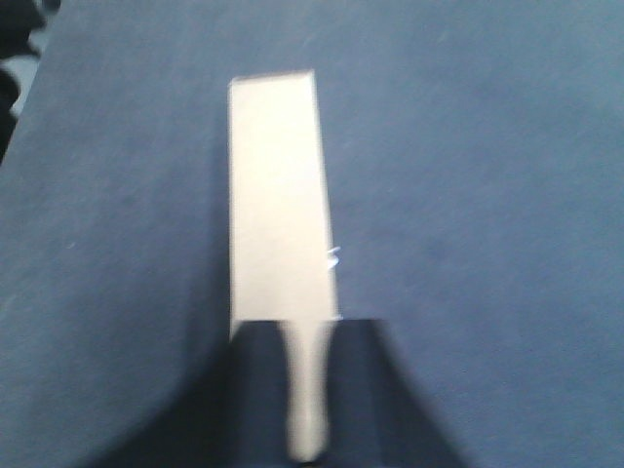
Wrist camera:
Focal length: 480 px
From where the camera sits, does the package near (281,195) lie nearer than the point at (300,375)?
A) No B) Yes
A)
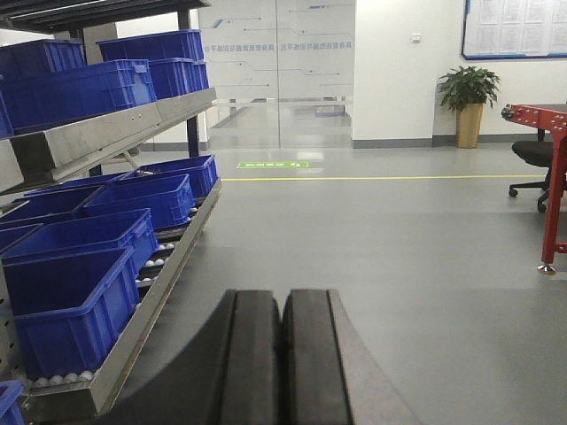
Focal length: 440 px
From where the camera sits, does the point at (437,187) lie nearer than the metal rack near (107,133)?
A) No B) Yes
A)
